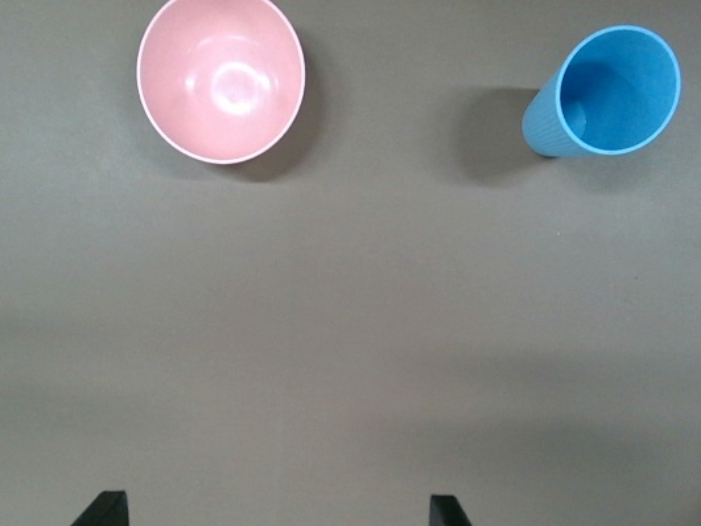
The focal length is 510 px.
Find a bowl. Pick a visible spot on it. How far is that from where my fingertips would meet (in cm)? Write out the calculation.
Where the fingertips would meet: at (283, 505), depth: about 16.4 cm
Bowl: at (222, 65), depth: about 44.5 cm
Forward = object depth - fingertip depth = 44.5 - 16.4 = 28.1 cm
Right of the fingertips: about -7.2 cm
Down from the fingertips: about -28.2 cm
Distance = sqrt(forward^2 + right^2 + down^2) = sqrt(28.1^2 + (-7.2)^2 + (-28.2)^2) = 40.5 cm
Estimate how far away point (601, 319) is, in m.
0.473
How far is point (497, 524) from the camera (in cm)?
51.2
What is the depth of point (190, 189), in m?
0.472
